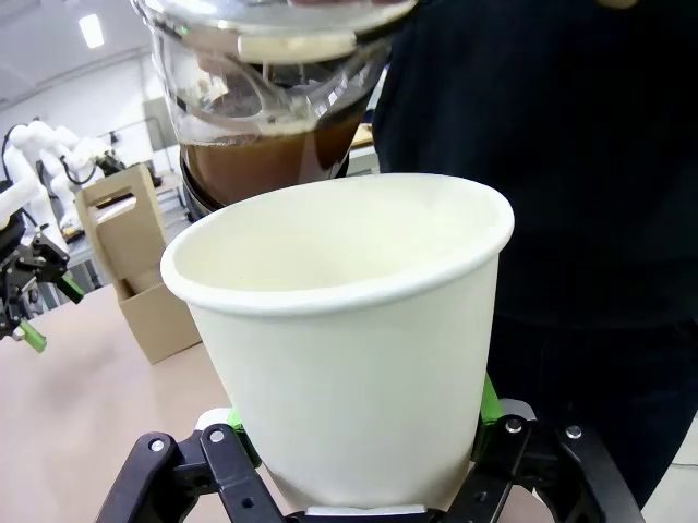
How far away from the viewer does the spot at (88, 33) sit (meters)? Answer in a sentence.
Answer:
The camera sees the spot at (88, 33) at a depth of 3.124 meters.
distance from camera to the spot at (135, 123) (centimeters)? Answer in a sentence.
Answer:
The distance between the lens and the spot at (135, 123) is 518.6 centimeters.
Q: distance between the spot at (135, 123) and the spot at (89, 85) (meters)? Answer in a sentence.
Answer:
The straight-line distance between the spot at (135, 123) and the spot at (89, 85) is 1.013 meters.
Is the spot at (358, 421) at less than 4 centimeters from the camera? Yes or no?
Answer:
no
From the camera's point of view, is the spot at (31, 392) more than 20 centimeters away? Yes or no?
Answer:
yes
